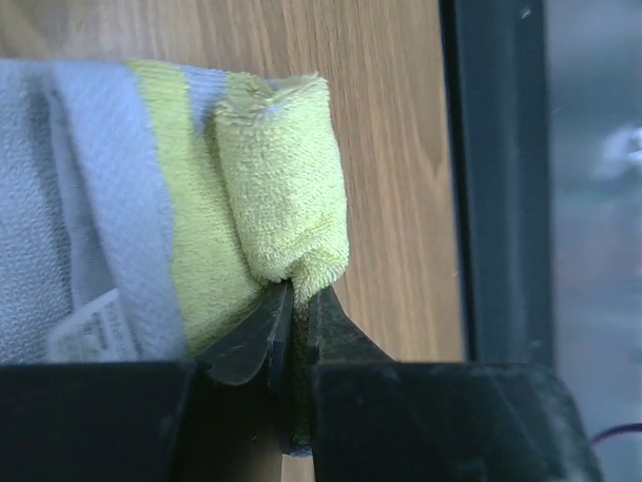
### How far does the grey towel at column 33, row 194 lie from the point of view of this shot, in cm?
9

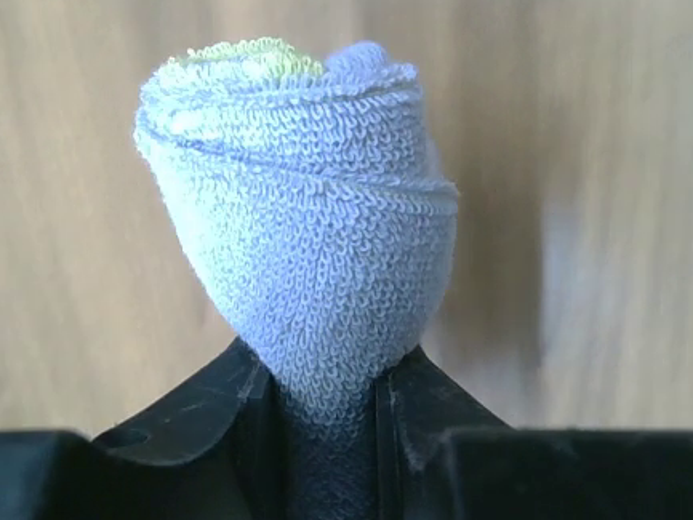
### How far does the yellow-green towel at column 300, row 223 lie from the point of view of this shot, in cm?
9

